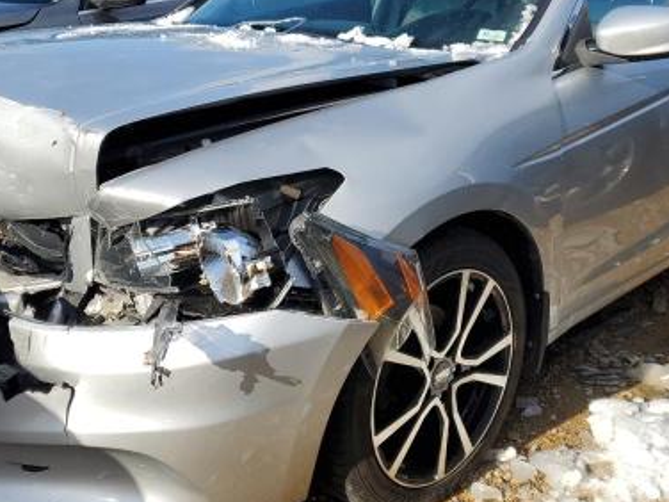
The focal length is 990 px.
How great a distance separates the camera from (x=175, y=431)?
2.12 m

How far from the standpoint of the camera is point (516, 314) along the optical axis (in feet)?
9.38

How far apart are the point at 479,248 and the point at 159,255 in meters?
0.92

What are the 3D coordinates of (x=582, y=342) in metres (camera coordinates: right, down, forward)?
(0.94, 0.35, 3.79)

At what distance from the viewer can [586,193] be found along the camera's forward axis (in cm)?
299

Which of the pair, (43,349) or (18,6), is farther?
(18,6)

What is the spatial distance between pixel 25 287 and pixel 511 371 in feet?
4.58

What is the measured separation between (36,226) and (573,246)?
5.16 ft

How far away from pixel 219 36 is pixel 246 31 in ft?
0.57

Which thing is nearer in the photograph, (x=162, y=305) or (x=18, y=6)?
(x=162, y=305)

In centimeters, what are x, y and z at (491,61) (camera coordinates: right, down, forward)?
(45, -55, 283)

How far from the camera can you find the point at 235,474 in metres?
2.22

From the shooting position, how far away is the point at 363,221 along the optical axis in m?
2.29

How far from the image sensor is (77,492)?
7.32ft

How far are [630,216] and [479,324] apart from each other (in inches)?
30.5

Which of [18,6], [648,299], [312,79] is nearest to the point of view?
[312,79]

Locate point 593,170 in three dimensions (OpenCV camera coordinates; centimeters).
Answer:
(79, -25, 300)

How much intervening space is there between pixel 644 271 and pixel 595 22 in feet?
3.07

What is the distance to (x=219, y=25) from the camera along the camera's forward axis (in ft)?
11.6

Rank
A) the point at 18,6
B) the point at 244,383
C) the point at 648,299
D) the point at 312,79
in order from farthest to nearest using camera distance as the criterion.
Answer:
the point at 18,6 > the point at 648,299 > the point at 312,79 > the point at 244,383

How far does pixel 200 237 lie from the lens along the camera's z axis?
7.06ft

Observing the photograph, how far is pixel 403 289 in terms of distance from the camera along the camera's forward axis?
7.46 feet

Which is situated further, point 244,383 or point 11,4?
point 11,4
